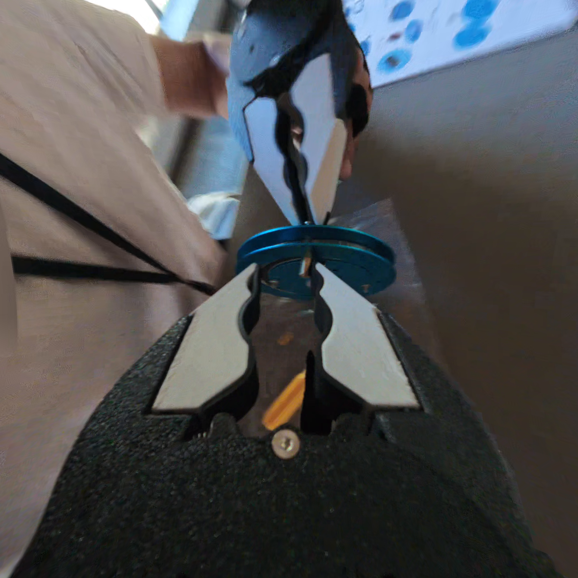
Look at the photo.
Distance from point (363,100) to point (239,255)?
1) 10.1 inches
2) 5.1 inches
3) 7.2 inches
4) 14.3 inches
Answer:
2) 5.1 inches
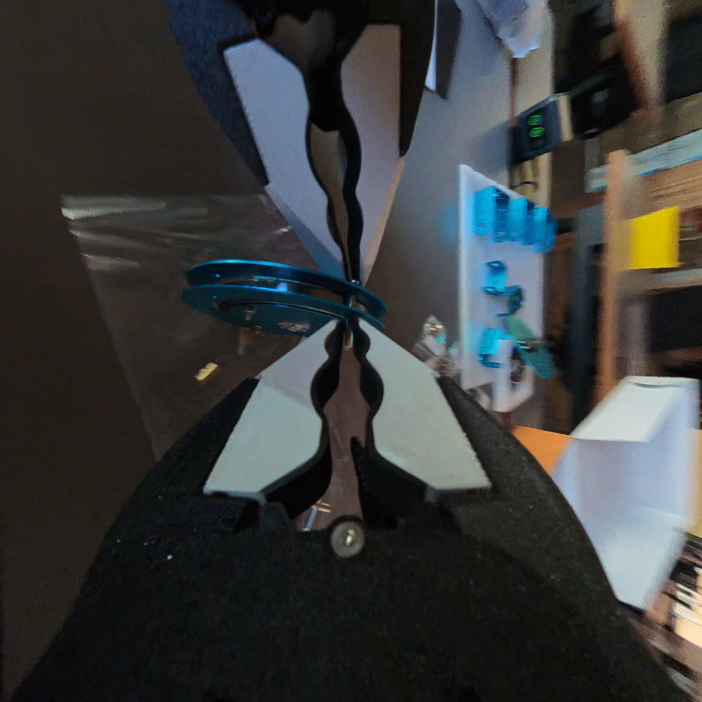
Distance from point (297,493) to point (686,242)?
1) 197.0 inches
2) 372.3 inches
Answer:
1) 197.0 inches
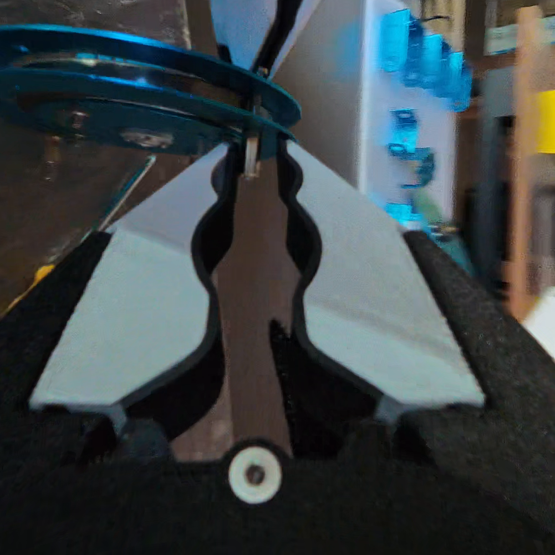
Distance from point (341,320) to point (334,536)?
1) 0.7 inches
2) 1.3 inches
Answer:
2) 1.3 inches
